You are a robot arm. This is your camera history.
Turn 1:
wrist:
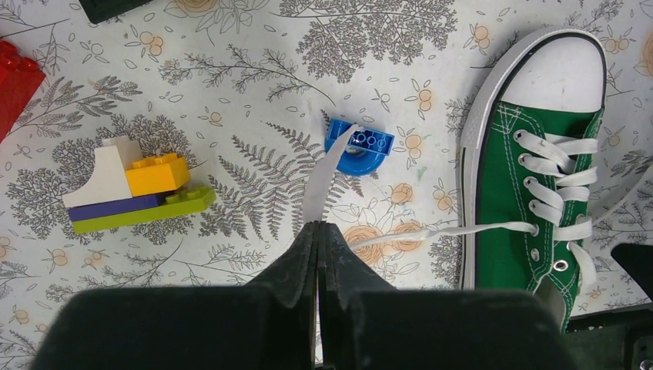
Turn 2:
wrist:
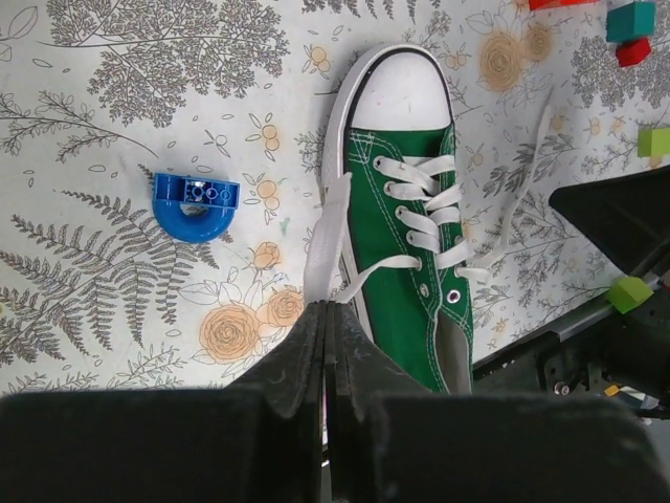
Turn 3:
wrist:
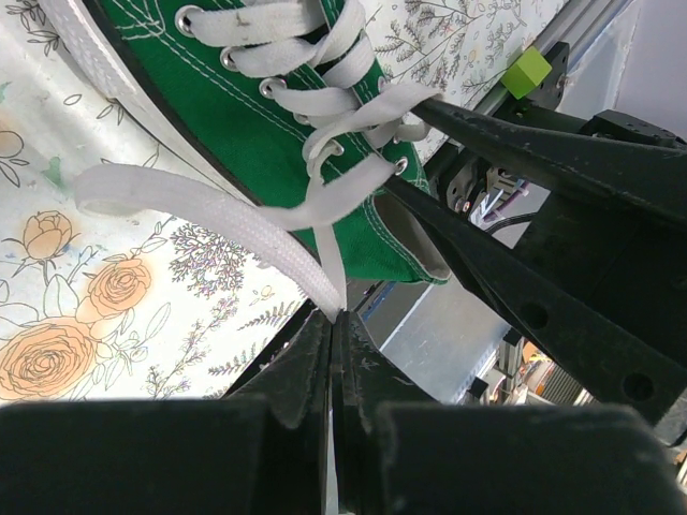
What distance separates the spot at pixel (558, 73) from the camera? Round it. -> around 43 centimeters
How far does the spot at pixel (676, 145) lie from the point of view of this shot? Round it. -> around 32 centimeters
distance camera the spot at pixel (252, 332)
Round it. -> around 28 centimeters
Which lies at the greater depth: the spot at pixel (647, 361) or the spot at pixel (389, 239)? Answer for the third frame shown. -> the spot at pixel (389, 239)
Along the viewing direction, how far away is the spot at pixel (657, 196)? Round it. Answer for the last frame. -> around 13 centimeters
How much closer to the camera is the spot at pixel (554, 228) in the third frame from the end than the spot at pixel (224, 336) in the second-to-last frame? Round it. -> 8 centimeters
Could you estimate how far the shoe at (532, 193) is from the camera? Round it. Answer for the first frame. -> around 23 centimeters
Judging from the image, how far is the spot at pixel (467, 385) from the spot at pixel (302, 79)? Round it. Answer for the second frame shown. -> around 23 centimeters
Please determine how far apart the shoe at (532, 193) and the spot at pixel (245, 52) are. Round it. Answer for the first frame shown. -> around 23 centimeters
